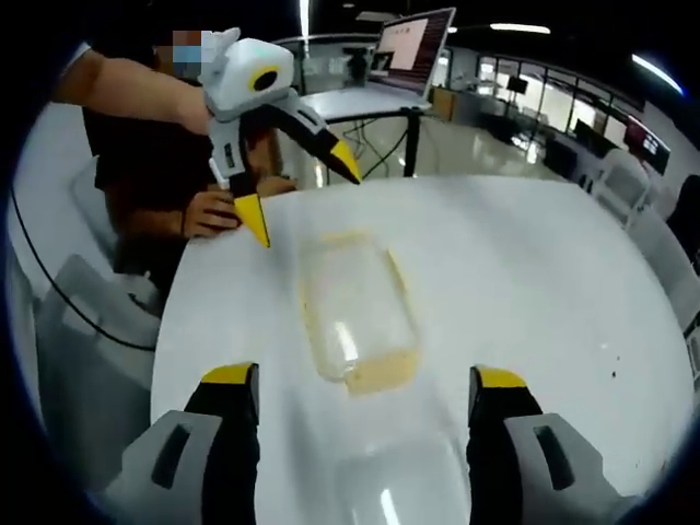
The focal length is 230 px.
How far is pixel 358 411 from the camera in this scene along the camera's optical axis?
172 millimetres

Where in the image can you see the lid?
(383,481)

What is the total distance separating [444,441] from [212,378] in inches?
7.24

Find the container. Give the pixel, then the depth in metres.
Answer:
(356, 312), 0.240 metres

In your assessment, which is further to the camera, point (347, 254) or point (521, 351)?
point (347, 254)

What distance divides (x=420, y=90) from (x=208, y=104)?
14.84 inches

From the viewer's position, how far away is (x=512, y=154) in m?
2.872

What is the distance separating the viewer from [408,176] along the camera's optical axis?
2.185 feet

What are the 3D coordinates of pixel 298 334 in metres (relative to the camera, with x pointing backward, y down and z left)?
(-0.223, 0.069, 0.062)

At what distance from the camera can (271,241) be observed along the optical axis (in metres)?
0.319

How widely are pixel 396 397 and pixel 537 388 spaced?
157mm

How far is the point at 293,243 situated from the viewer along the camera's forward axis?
31.4 cm

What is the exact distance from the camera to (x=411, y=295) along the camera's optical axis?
253 mm

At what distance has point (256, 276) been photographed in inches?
10.86

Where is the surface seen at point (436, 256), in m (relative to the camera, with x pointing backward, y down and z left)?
(-0.294, -0.013, -0.102)

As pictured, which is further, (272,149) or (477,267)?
(272,149)

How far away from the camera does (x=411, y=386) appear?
0.609ft

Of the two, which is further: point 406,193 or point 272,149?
point 272,149

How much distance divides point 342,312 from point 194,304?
0.648 feet
